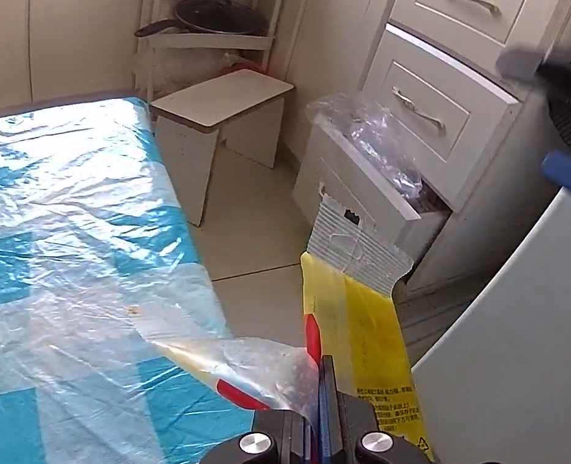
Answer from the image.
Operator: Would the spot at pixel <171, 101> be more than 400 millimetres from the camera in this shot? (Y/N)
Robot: Y
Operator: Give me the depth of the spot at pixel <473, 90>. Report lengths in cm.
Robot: 50.7 centimetres
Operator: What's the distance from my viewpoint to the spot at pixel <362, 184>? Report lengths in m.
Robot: 0.643 metres
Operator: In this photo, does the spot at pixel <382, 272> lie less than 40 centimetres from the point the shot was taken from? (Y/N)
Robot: Y
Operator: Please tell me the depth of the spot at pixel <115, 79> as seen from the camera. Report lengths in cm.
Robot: 111.1 centimetres
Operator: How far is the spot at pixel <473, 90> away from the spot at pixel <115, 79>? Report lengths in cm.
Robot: 108.6 centimetres
